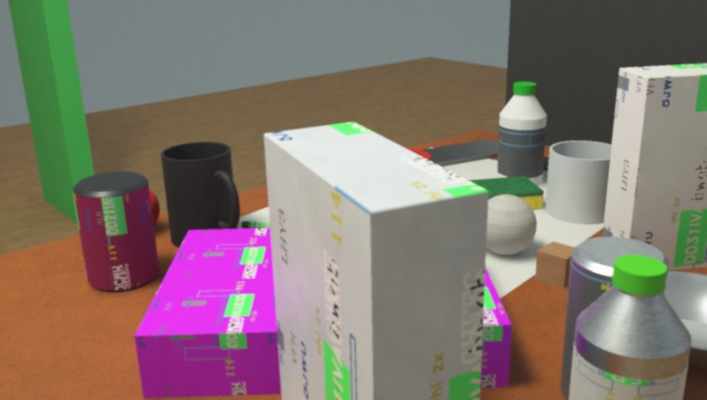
the bottle at (x=522, y=135) rearward offset from the can at (x=117, y=231) ... 27.2 centimetres
the ball at (x=509, y=224) depth value ... 77.1 centimetres
the mug at (x=199, y=188) camera depth ... 81.5 centimetres
the spot at pixel (x=667, y=208) depth estimate ... 73.5 centimetres
nearer to lens (the spot at pixel (x=45, y=292) / the spot at pixel (x=349, y=276)) ... The spot at pixel (x=349, y=276)
the spot at pixel (x=632, y=374) distance from lens ... 42.9 centimetres
